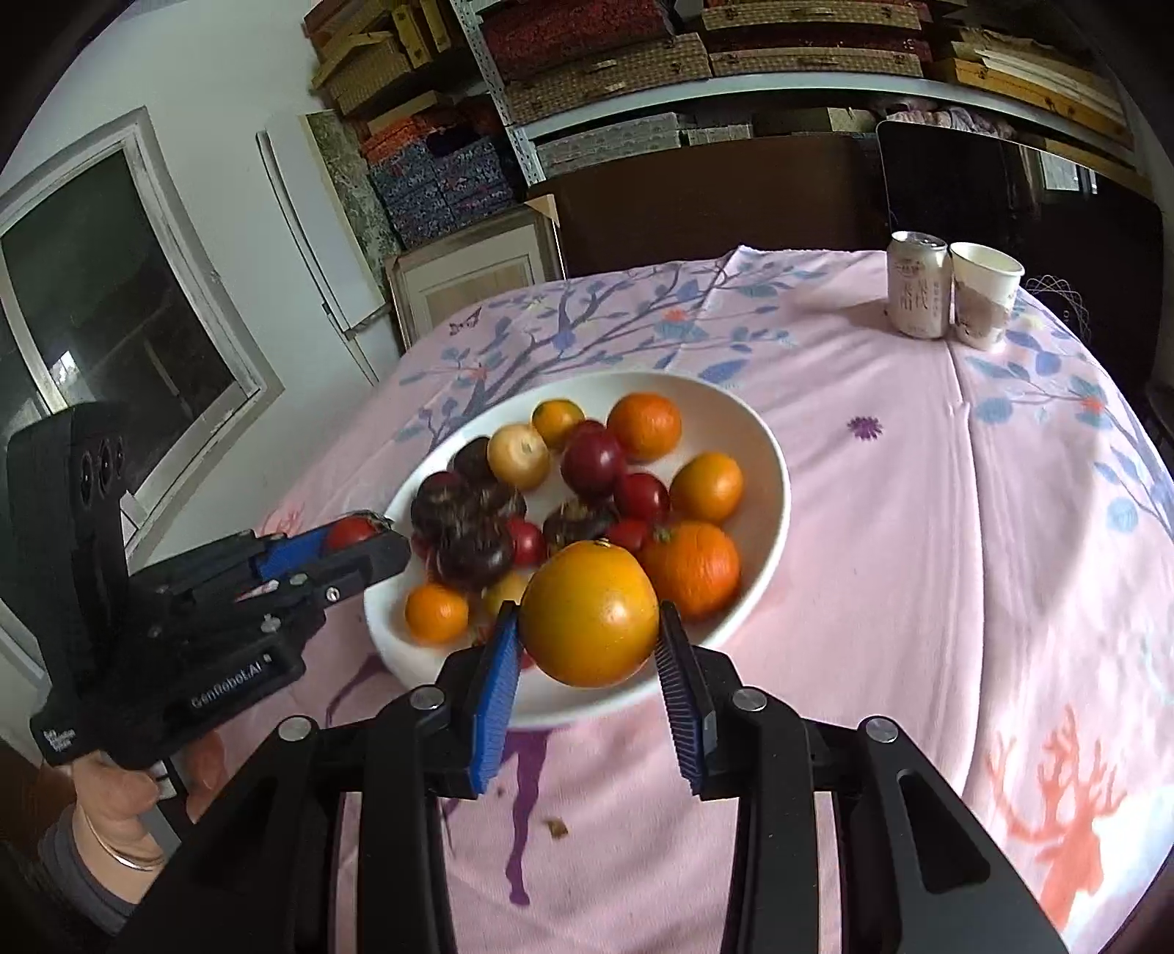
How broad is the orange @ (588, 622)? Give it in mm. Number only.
36
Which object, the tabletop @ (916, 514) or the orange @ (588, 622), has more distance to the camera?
tabletop
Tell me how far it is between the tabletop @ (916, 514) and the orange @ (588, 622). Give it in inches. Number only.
8.3
